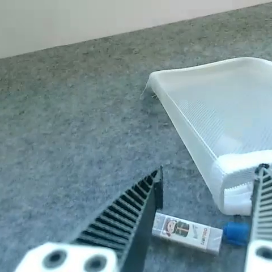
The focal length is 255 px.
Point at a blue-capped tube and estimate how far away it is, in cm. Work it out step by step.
Position in the image: (236, 233)
Opposite edges: (235, 243), (237, 222)
Apparent size = sqrt((237 - 235)^2 + (243 - 222)^2) = 21 px
Physical size ≈ 1.5 cm
Depth = focal length * physical size / apparent size = 255 * 1.5 / 21 = 18.2 cm
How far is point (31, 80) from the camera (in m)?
0.363
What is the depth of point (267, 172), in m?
0.125
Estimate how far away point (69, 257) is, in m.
0.073
